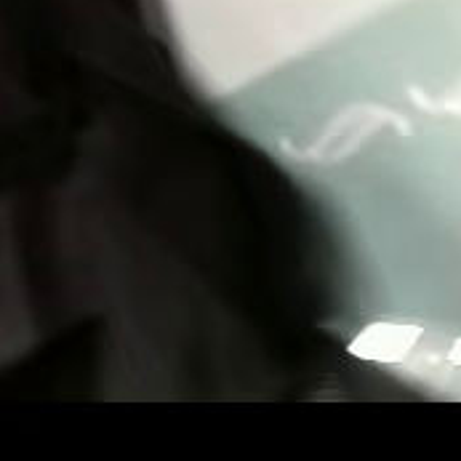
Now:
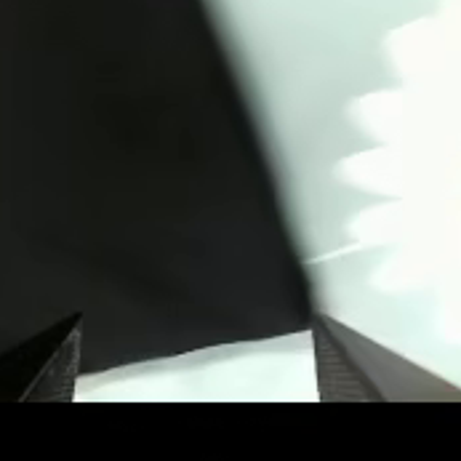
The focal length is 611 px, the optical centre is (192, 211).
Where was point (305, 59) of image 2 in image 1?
out of view
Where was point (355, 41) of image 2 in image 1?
out of view
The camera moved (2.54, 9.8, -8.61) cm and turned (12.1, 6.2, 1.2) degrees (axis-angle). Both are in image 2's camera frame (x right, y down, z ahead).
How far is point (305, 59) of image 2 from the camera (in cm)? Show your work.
Match in image 1: out of view, so can't triangulate
Depth by eye ≈ 21.2 cm
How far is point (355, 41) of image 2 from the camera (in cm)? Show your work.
Match in image 1: out of view, so can't triangulate
Depth by eye ≈ 20.1 cm
